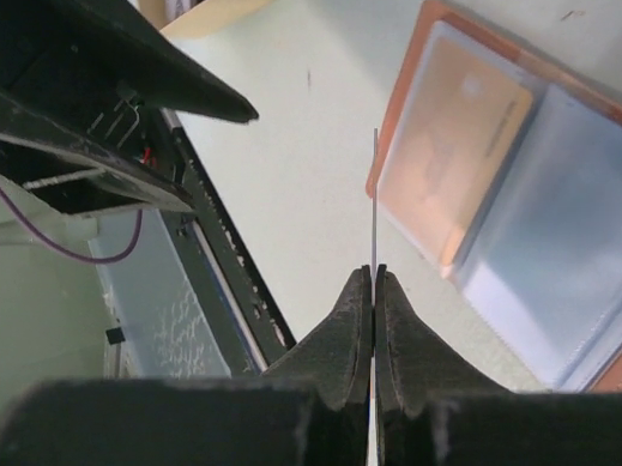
The distance from the camera to the spot at (12, 66) is 219 millimeters.
Between the spot at (309, 298) and the spot at (65, 139), the greater distance from the camera belongs to the spot at (309, 298).
Going straight from the spot at (593, 276) to the spot at (309, 298) covers 219 millimeters.
The spot at (266, 221) sits 398 millimeters from the camera.
The spot at (567, 210) lies at roughly 170 millimeters from the camera.
Measured in 3D, the distance from the spot at (266, 221) to the spot at (65, 139) is 211 millimeters.
From where the picture was taken, the spot at (593, 276) is about 164 millimeters away.
